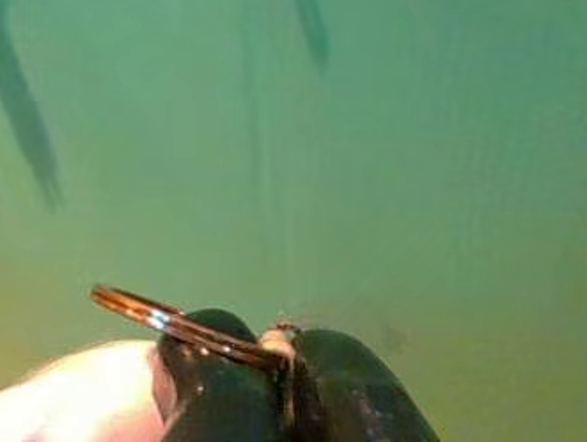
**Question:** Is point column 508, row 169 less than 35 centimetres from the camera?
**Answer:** yes

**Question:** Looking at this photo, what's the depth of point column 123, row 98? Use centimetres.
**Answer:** About 18.0 centimetres.

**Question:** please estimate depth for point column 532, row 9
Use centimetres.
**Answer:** Approximately 12.5 centimetres.

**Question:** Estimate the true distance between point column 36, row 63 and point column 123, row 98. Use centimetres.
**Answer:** 2.8 centimetres

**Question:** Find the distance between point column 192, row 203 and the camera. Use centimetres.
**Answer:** 19.2 centimetres, roughly.

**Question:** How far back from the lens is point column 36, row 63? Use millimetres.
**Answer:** Its depth is about 186 millimetres.

